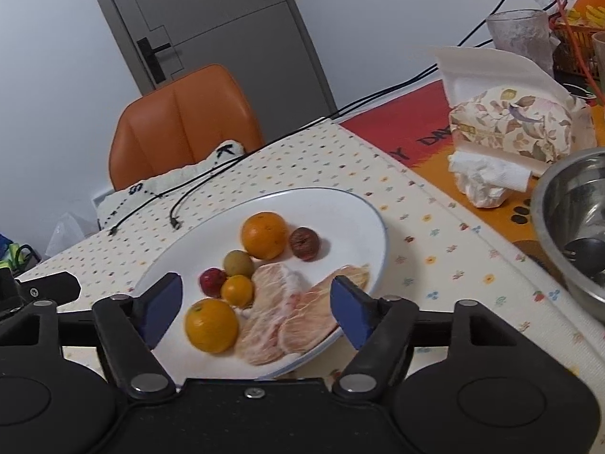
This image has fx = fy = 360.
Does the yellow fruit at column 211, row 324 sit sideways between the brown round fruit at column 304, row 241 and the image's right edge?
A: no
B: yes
A
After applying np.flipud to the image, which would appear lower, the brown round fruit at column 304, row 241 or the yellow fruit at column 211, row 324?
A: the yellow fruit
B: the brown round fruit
B
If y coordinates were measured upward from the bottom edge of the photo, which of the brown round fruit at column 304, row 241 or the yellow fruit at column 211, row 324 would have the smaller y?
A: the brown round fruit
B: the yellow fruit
B
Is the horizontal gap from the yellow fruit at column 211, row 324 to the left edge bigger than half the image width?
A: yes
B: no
B
